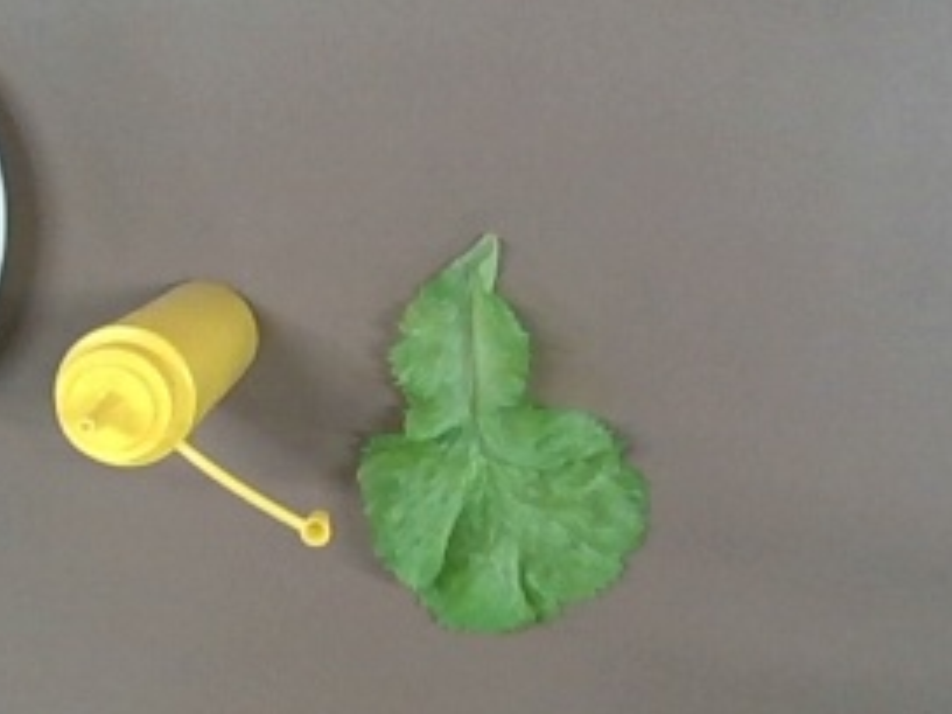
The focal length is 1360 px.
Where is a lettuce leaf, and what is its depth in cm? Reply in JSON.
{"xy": [502, 498], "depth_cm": 57.9}
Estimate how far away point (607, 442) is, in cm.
57.2
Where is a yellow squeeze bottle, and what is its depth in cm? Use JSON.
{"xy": [141, 379], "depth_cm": 43.6}
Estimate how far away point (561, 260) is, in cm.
57.6
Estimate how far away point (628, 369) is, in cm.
58.3
